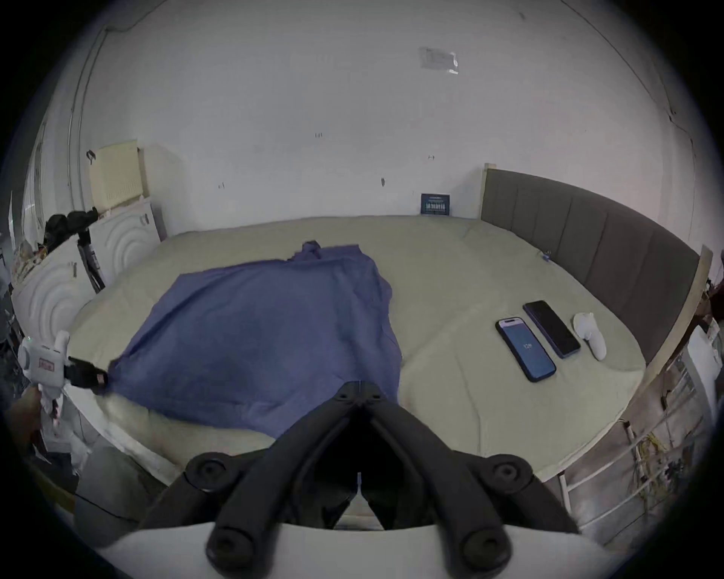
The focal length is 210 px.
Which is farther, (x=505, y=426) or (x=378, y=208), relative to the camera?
(x=378, y=208)

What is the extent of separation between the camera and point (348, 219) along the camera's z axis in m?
1.046

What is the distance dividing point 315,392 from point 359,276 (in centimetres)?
30.0

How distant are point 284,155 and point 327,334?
1.085 m

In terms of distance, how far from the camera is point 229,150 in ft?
3.025

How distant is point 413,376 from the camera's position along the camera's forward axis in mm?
295

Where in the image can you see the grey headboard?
(587, 238)

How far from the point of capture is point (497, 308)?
41.0 cm

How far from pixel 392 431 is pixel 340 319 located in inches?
12.73

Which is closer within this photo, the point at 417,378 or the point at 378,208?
the point at 417,378

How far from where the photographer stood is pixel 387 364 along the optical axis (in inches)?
11.70

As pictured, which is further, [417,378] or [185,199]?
[185,199]

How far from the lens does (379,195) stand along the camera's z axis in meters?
1.122

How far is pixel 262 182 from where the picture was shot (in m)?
1.048

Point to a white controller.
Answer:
(596, 342)

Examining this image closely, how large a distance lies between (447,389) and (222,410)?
0.323 m

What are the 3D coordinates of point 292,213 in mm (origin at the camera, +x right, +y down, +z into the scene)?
(-405, -447, 1156)

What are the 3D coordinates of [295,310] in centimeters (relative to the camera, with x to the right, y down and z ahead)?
(-13.3, 4.0, 41.3)

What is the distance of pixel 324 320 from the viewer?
38.7 cm
